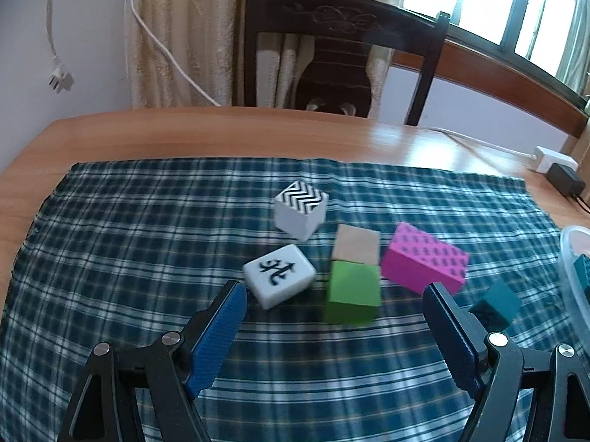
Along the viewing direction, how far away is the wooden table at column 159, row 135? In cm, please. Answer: 28.9 centimetres.
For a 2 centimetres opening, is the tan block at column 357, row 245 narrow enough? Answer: No.
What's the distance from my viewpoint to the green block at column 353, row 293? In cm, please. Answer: 14.7 centimetres.
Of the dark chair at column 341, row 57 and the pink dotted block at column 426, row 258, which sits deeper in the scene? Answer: The dark chair.
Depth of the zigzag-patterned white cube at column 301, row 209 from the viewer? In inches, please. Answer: 7.5 inches.
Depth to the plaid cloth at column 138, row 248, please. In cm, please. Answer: 16.9 centimetres.
